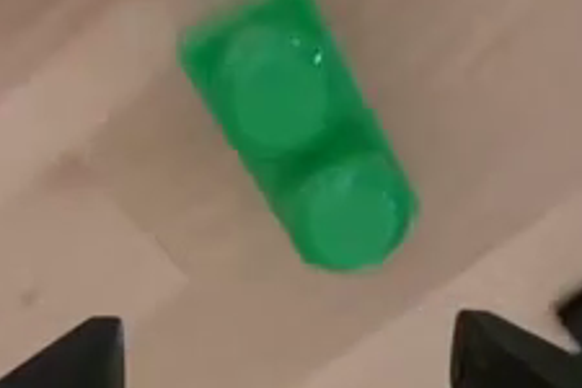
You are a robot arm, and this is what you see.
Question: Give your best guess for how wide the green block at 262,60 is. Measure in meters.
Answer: 0.029 m, roughly.

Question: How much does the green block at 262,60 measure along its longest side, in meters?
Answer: I'd put the green block at 262,60 at 0.069 m.

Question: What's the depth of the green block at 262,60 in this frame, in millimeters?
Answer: Depth: 170 mm.

